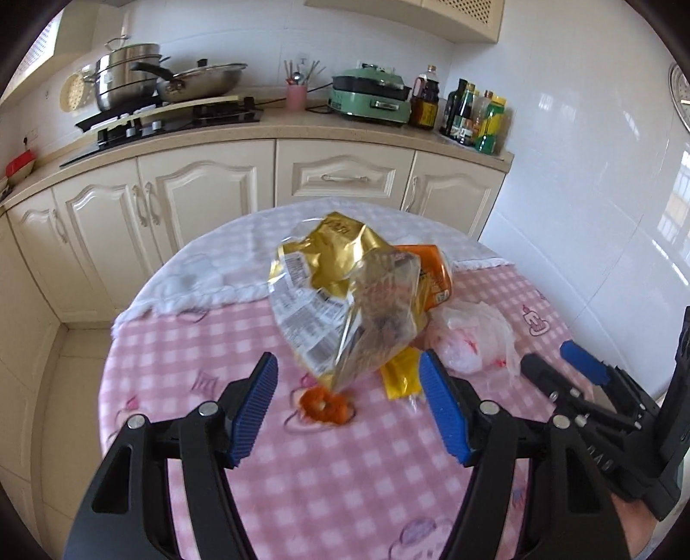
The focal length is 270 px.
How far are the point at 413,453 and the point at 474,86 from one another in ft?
3.68

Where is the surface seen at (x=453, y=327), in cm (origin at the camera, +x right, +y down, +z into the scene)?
(8.5, 3.1, 20.1)

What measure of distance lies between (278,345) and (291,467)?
0.11m

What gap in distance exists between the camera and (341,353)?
161 mm

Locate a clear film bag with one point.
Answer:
(380,319)

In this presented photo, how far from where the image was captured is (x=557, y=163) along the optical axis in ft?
1.92

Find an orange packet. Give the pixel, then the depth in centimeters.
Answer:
(436, 276), 26.3 centimeters

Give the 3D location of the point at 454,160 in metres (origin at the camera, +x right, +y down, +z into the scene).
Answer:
(0.348, -0.417, 0.746)

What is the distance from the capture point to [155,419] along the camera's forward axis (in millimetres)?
149

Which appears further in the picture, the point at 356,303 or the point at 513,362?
the point at 513,362

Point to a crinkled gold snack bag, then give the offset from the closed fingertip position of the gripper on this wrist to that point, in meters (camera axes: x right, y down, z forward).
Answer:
(328, 259), offset (-0.016, -0.059, 0.088)

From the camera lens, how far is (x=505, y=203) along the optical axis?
851mm

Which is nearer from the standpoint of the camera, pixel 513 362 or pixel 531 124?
pixel 513 362

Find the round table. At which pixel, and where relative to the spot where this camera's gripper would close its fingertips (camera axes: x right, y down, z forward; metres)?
(241, 495), offset (-0.072, 0.106, -0.003)

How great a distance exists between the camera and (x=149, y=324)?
212 mm

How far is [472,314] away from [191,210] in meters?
0.77

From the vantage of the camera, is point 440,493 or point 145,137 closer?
point 440,493

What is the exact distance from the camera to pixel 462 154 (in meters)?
0.73

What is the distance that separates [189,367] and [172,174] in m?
0.64

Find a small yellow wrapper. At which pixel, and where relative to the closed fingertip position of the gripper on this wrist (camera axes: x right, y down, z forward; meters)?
(401, 375), offset (0.043, 0.034, 0.069)

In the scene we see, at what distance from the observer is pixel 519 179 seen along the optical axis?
762mm

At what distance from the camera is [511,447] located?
0.06 metres
